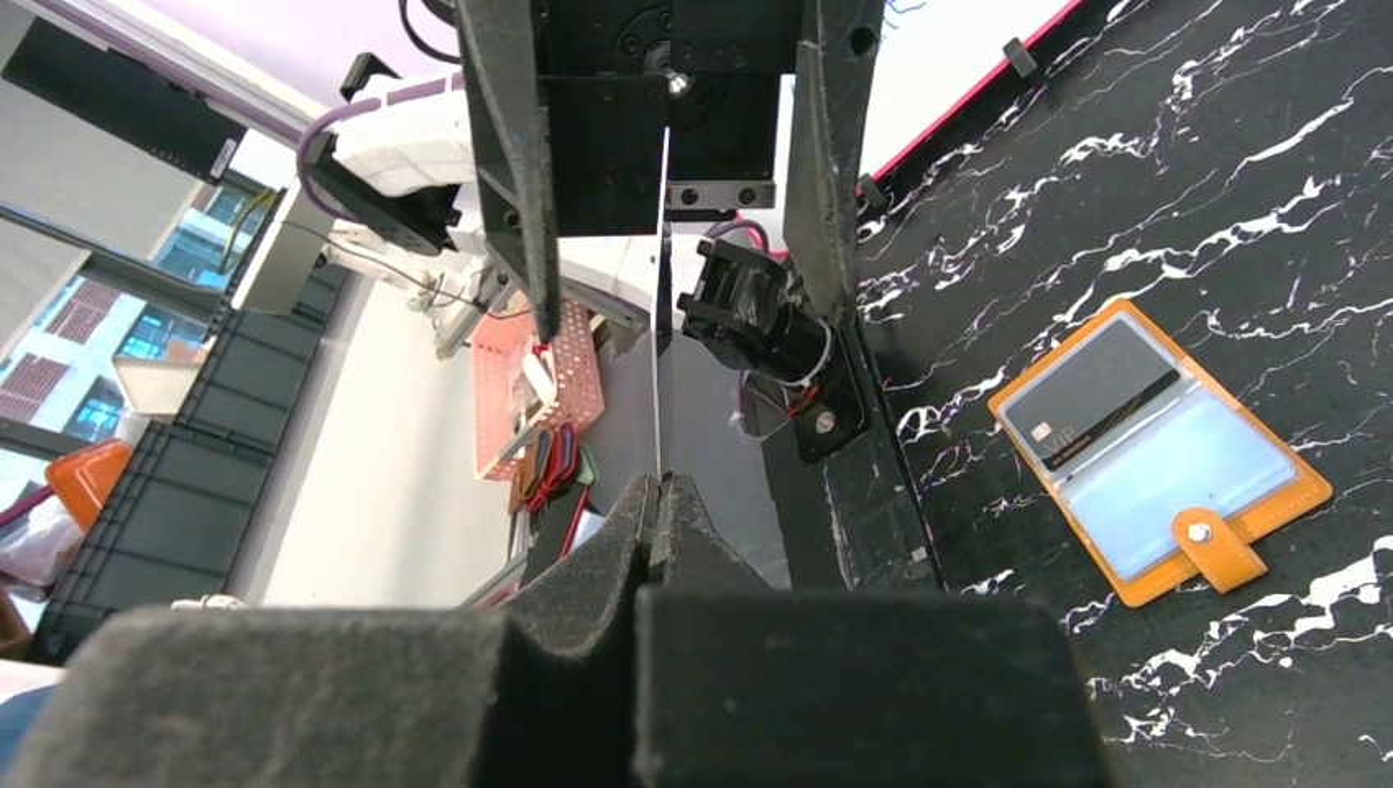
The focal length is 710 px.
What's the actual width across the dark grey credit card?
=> 0.05 meters
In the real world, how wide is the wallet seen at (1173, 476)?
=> 0.10 meters
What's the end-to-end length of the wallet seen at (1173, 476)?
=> 0.17 meters
